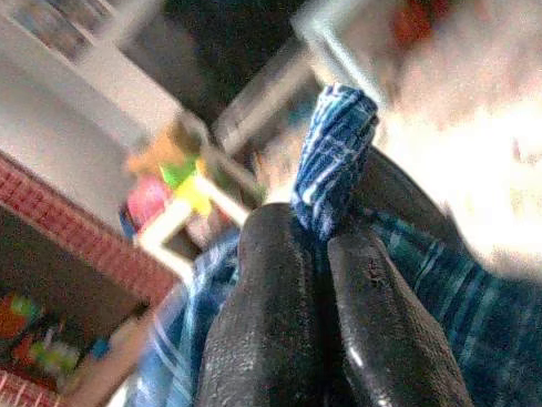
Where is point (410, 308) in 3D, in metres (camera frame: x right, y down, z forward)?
(0.020, 0.015, 0.063)

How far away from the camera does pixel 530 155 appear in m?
1.086

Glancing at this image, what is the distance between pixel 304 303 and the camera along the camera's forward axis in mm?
64

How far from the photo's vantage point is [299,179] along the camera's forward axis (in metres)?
0.088

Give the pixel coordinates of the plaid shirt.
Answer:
[336, 151]

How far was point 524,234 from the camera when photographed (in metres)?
0.969

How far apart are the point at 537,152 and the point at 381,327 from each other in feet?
3.872

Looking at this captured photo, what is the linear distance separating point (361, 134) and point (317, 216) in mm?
20

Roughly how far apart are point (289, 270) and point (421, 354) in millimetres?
22

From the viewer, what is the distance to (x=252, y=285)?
0.066 meters

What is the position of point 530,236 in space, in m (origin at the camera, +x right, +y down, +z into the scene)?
(0.562, 0.072, 0.954)

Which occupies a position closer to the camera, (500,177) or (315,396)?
(315,396)

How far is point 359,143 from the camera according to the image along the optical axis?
0.290ft

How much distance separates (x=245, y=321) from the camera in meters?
0.061

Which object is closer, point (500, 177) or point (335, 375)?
point (335, 375)

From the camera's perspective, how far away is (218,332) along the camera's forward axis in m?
0.064
